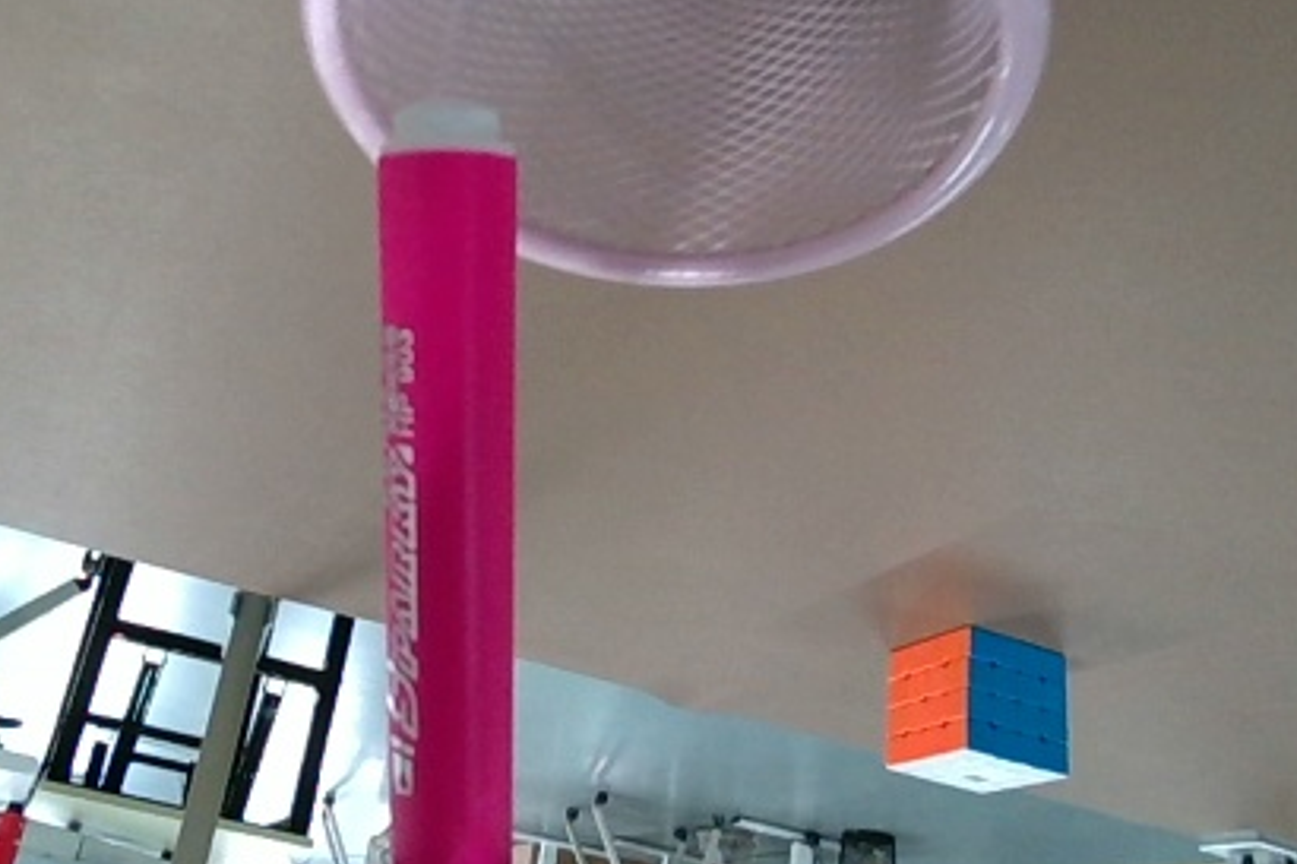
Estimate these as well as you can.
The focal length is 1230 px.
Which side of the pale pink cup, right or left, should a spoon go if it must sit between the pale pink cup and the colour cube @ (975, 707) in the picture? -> Right
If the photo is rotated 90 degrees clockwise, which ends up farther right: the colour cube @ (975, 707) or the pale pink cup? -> The pale pink cup
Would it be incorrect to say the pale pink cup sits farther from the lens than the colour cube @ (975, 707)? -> Yes
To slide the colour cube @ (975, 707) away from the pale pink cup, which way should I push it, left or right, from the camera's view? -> Right
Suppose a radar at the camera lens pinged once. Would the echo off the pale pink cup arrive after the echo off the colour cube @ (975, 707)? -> No
